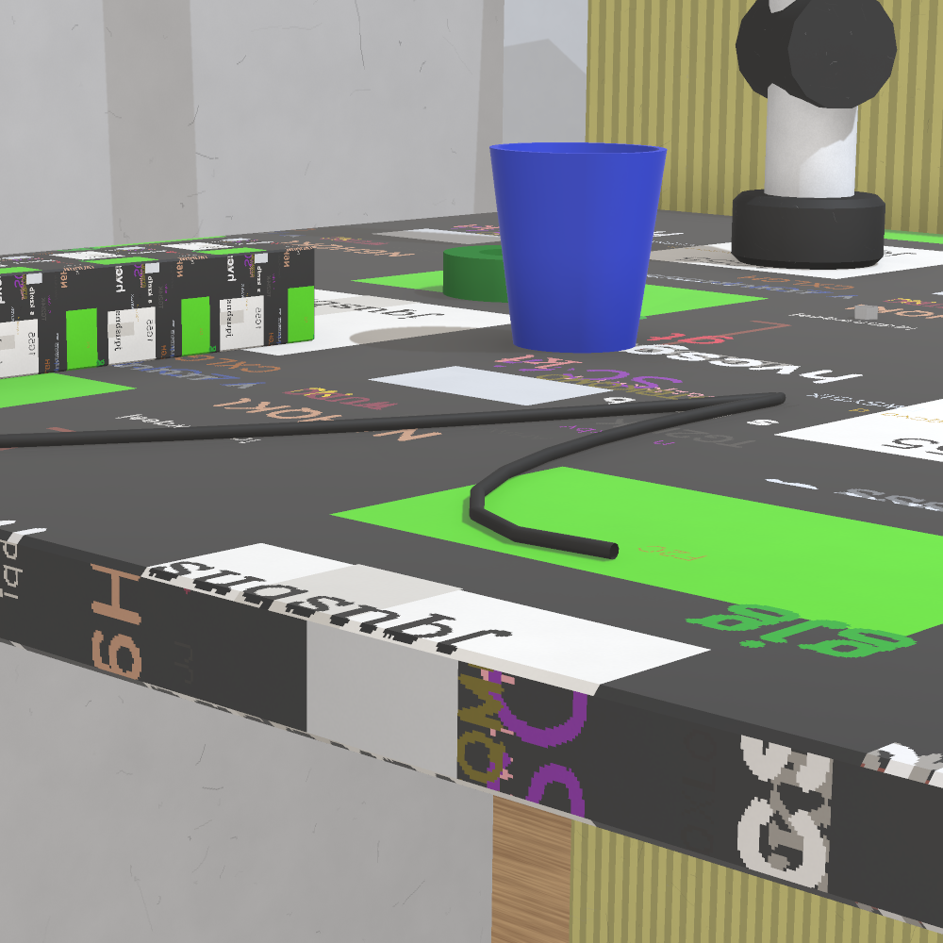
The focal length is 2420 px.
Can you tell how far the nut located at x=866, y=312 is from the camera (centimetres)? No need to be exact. 103
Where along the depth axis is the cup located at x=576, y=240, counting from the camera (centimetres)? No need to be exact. 91
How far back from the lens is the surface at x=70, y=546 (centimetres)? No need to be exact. 60
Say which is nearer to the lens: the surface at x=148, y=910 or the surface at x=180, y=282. surface at x=180, y=282
